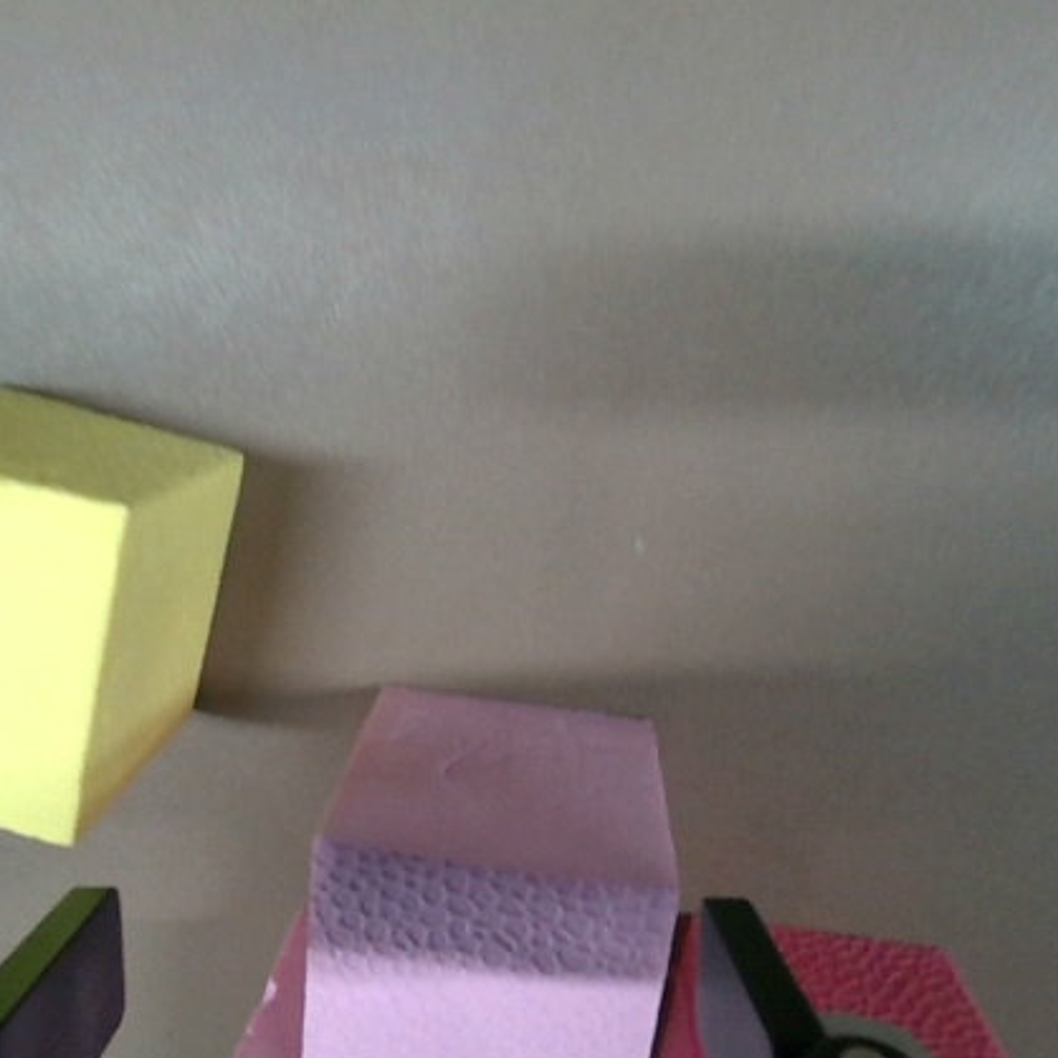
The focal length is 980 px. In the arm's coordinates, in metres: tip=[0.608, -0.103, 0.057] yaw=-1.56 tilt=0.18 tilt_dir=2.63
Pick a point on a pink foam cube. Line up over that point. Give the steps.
Pink foam cube: pixel (492, 960)
Where the gripper would land: (412, 948)
Offset right in the image ~ 0.013 m
Offset up in the image ~ -0.001 m
Image right, in the arm's axes = (cos(yaw), sin(yaw)) = (cos(-1.56), sin(-1.56)) = (0.011, -1.000)
Image up, in the arm's axes = (-sin(yaw), cos(yaw)) = (1.000, 0.011)
Move = offset right * image right + offset up * image up = 0.013 * (0.011, -1.000) + (-0.001) * (1.000, 0.011) = (-0.001, -0.013) m
Goal = tip + move = (0.608, -0.103) + (-0.001, -0.013) = (0.607, -0.116) m
Length of the move = sqrt((-0.001)**2 + (-0.013)**2) = 0.013 m
Lined up before moving (within 0.02 m)? 0.013 < 0.02, so yes
